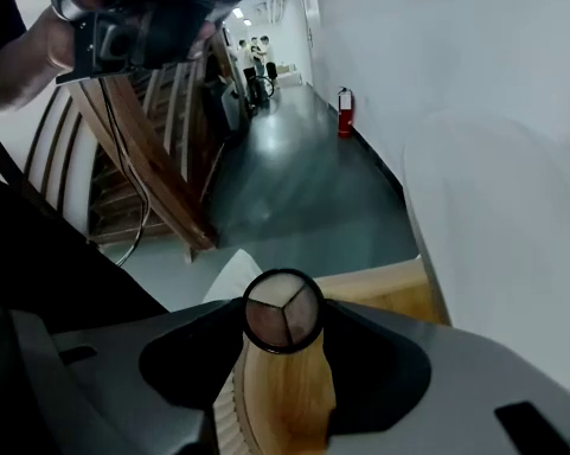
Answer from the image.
<question>I wonder if the spot at pixel 288,87 is further away from the camera than the round makeup compact located at 282,311. (yes/no)</question>
<answer>yes</answer>
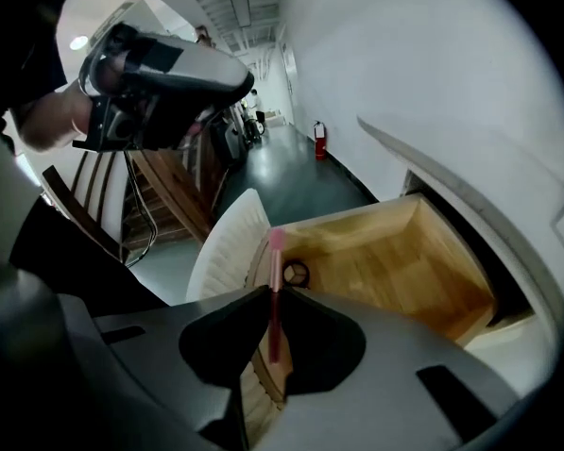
<question>I wonder if the spot at pixel 160,175 is further away from the camera than the drawer located at 390,255. (yes/no)</question>
<answer>yes</answer>
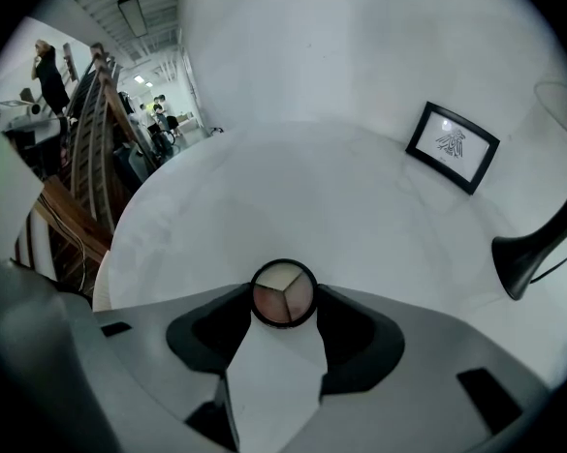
<question>I wonder if the makeup compact located at 285,294 is further away from the camera than the spot at pixel 185,173. (yes/no)</question>
<answer>no</answer>
